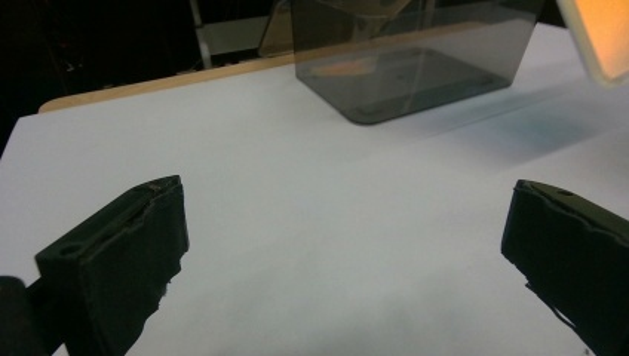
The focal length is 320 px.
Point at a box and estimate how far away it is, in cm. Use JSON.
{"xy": [396, 57], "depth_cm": 28.1}
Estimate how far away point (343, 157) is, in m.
0.276
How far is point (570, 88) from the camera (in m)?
0.375
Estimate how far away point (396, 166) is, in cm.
26.4
